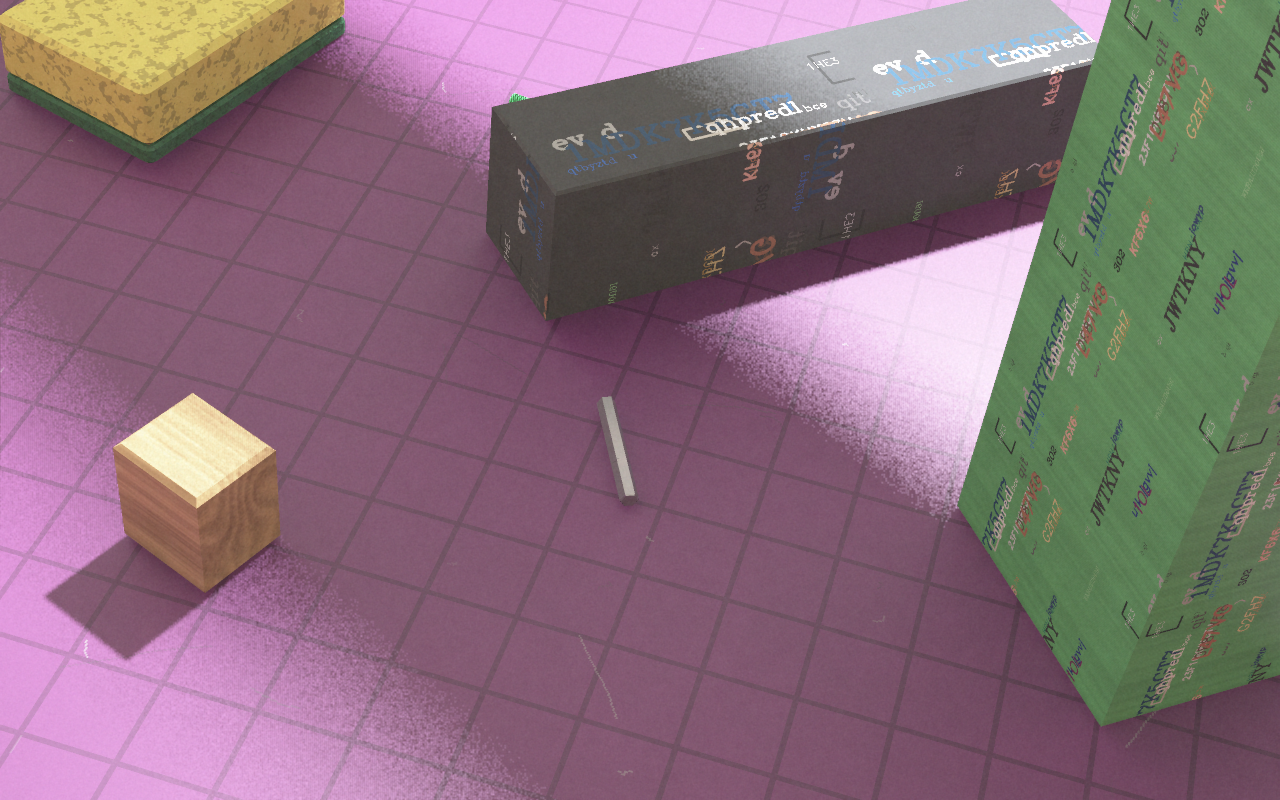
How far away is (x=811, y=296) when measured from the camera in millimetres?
559

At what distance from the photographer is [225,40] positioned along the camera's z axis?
1.891 feet

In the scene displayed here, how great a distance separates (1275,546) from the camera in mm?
430

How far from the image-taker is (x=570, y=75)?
62.4 cm

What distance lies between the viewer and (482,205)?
57.4 cm

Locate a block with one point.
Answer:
(198, 491)

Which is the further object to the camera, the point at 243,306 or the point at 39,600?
the point at 243,306

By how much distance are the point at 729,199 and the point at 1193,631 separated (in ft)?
0.579

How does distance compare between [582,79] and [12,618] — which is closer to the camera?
[12,618]

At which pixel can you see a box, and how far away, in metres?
(779, 148), 0.537 metres

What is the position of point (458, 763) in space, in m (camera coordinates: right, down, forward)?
(-0.040, 0.081, 0.436)

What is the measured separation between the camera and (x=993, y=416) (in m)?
0.478

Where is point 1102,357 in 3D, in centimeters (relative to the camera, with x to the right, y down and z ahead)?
(10.0, -0.9, 42.7)

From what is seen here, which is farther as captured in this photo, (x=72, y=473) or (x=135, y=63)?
(x=135, y=63)

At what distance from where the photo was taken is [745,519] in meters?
0.496

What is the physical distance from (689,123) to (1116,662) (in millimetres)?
187

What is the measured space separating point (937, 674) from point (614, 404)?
0.112 metres

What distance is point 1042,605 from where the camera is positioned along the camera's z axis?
18.65 inches

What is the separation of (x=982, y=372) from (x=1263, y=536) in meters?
0.130
